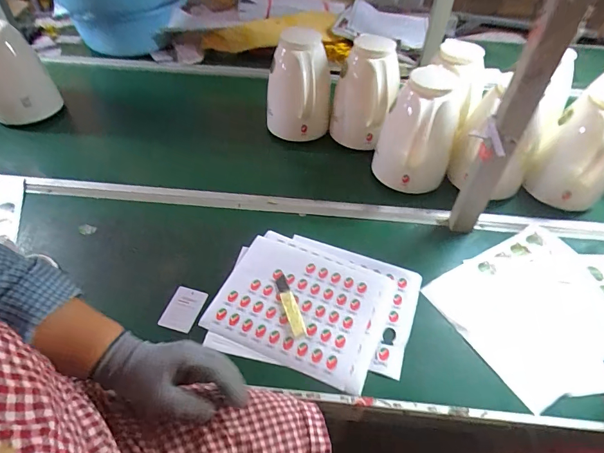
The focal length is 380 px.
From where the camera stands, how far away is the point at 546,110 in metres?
0.78

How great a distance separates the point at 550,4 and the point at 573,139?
316 mm

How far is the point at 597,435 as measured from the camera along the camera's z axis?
19.11 inches

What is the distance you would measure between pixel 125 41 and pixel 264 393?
940mm

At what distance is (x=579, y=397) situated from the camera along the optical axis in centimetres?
50.4

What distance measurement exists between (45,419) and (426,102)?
619 millimetres

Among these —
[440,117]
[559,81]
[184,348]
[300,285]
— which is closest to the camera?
[184,348]

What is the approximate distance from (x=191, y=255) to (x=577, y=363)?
0.59 meters

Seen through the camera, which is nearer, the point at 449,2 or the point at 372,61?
the point at 372,61

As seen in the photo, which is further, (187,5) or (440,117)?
(187,5)

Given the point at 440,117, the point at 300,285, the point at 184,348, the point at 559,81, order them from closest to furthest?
1. the point at 184,348
2. the point at 300,285
3. the point at 440,117
4. the point at 559,81

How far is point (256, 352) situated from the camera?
52.7cm

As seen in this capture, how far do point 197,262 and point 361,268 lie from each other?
265 millimetres

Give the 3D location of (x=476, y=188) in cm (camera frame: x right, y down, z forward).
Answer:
(29.2, -6.3, 63.9)

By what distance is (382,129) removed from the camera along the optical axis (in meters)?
0.73

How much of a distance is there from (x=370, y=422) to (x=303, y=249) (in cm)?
29.1

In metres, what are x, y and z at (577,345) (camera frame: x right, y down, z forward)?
(0.402, 0.173, 0.557)

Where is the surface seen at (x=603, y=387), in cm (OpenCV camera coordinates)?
(40.4, 21.5, 51.1)

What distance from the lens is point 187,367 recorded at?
0.39 metres

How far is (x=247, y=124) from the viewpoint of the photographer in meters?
0.82

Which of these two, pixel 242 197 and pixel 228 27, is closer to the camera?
pixel 242 197

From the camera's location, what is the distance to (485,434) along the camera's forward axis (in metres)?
0.56

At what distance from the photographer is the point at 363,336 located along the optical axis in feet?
1.78
